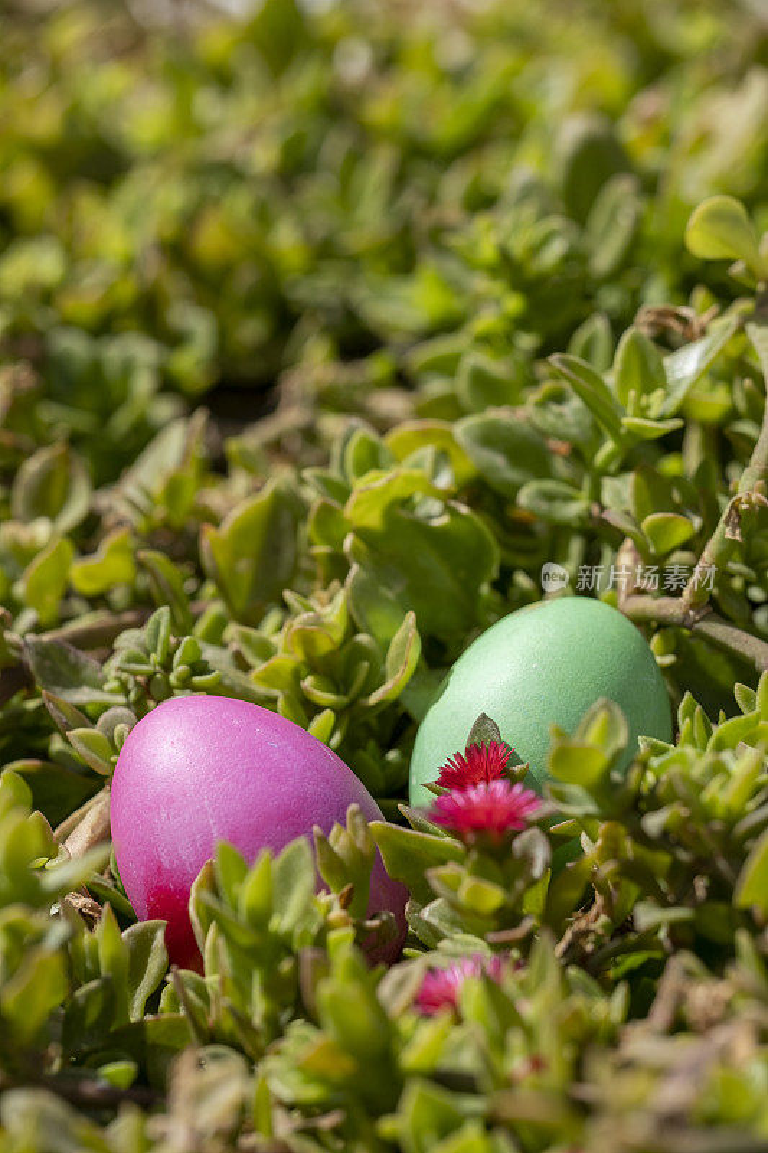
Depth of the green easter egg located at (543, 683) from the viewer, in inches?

12.9 in.

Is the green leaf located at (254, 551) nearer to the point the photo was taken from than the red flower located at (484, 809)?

Nope.

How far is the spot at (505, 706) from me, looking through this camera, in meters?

0.327 m.

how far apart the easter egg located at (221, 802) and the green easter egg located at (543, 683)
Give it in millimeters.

59 mm.

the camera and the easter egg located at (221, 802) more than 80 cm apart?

Nope.

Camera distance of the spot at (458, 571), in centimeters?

37.2 cm.

